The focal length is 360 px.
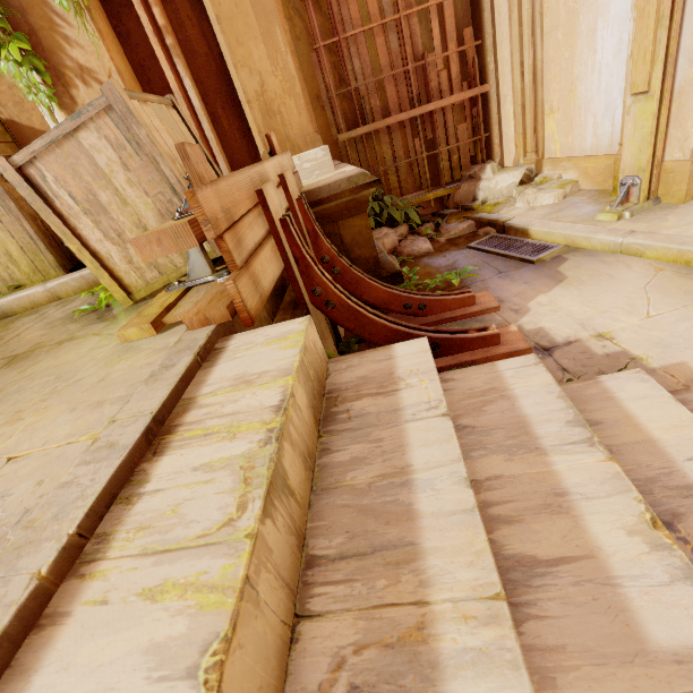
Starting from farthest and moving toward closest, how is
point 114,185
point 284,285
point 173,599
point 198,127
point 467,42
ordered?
point 467,42
point 198,127
point 284,285
point 114,185
point 173,599

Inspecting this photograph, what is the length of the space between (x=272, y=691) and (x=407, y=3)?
258 inches

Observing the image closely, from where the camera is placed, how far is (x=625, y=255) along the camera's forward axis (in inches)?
135

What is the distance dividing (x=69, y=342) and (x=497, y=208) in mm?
5258

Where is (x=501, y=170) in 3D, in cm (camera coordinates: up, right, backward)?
(266, 233, -545)

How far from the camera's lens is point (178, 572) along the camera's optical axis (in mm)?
744

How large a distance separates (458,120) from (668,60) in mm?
2627

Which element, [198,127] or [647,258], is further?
[198,127]

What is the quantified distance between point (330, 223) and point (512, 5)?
154 inches

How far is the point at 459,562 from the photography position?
0.84 metres

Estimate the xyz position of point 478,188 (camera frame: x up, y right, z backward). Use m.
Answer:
(2.41, 2.01, -5.50)

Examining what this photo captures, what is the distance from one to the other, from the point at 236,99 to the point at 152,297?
8.79 ft

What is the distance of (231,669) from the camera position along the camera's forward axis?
60 centimetres

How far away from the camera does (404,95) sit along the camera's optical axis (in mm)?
5198

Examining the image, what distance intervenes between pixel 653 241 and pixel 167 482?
4.08 meters

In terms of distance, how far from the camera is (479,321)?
10.6 feet

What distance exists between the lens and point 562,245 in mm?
3914

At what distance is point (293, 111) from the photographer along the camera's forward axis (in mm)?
3709

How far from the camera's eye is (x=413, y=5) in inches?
185

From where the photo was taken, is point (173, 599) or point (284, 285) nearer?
point (173, 599)

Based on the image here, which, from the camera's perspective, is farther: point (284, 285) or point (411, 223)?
point (411, 223)

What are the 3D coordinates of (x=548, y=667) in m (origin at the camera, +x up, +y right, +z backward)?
(-0.72, 0.45, -0.81)

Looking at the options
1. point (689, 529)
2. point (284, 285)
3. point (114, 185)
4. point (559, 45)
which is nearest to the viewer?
point (689, 529)
